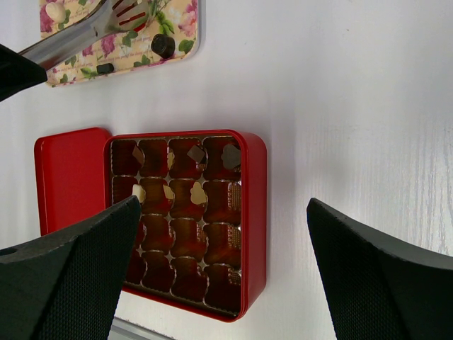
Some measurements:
If the dark brown gridded insert's image x-coordinate (increasing rightward) were mistakenly reported using the lid's, would the value be too large or too small?
=> too small
Suppose the image is mirrored across its vertical midline. Is the lid then right or left of centre?
=> right
With a gradient filter shading the upper part of the frame, which of the lid or the dark brown gridded insert receives heavier shading?
=> the lid
Cutting away the image from the bottom up, is the dark brown gridded insert gone before the lid?
=> yes
Splitting the photo into two halves along a vertical line through the gripper, is the dark brown gridded insert missing from the left or right part?
=> right
